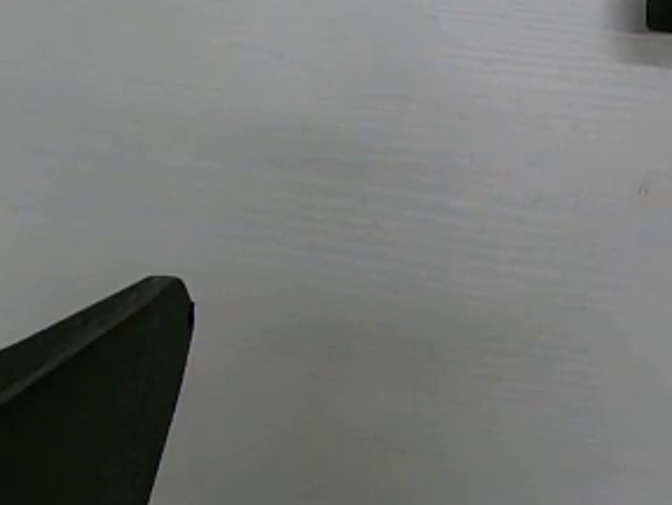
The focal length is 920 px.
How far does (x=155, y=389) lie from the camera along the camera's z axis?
0.469 ft

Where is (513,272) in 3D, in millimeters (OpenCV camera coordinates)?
(65, 7, 331)

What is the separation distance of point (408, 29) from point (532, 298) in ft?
0.351

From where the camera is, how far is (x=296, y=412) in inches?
13.67

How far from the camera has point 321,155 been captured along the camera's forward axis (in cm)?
32.5

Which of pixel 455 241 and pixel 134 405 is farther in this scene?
pixel 455 241

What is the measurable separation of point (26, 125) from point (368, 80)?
117 millimetres

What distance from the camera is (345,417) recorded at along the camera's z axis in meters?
0.347

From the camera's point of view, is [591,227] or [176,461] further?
[176,461]

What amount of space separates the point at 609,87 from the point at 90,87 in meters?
0.180

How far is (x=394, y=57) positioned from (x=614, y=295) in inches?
4.68

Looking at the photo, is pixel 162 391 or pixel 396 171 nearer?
pixel 162 391

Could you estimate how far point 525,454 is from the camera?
13.68 inches

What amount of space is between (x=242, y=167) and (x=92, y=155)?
51mm

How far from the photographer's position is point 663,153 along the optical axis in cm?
31.9

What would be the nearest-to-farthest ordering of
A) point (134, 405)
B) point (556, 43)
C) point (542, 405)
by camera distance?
point (134, 405) < point (556, 43) < point (542, 405)

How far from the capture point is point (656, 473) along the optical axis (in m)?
0.347

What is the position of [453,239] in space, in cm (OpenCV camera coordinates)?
(4.2, -0.5, 33.0)

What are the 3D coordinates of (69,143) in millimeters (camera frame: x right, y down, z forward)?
(-90, -38, 328)

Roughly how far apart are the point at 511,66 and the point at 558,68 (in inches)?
0.66

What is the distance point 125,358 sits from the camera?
5.15 inches

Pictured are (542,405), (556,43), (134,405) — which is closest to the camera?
(134,405)

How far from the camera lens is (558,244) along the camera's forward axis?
0.328 m
